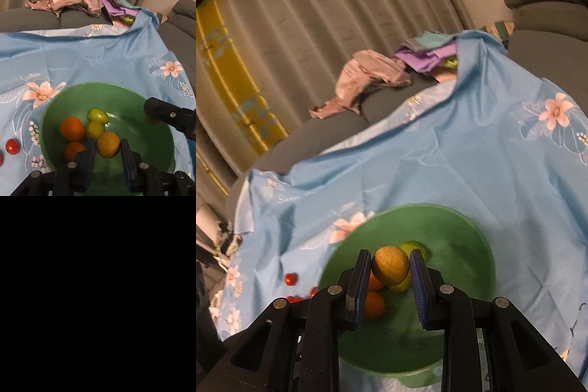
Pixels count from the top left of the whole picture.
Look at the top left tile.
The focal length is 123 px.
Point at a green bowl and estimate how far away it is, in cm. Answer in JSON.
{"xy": [148, 146], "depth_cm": 22.7}
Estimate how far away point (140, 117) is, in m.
0.251
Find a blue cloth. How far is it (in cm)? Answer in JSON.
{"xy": [89, 60], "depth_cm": 39.8}
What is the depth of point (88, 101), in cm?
24.1
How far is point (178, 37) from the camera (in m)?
0.580
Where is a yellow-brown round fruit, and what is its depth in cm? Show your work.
Pixel: (107, 147)
Edge pixels: (108, 131), (108, 158)
Apparent size = 158 − 131 = 27 px
Actual size ≈ 2.7 cm
Depth = focal length × actual size ÷ apparent size = 123 × 2.7 ÷ 27 = 12.3 cm
